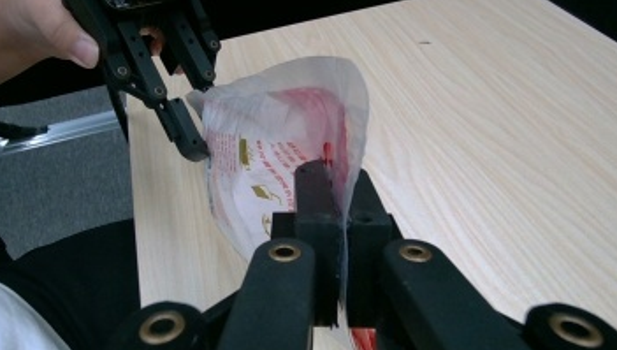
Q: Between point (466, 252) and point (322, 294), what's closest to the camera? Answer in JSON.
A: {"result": "point (322, 294)"}
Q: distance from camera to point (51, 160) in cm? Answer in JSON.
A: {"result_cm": 118.9}
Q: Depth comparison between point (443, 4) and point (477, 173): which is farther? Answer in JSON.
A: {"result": "point (443, 4)"}
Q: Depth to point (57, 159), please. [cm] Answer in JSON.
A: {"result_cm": 119.2}
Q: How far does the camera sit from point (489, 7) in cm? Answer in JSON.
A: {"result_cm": 54.5}
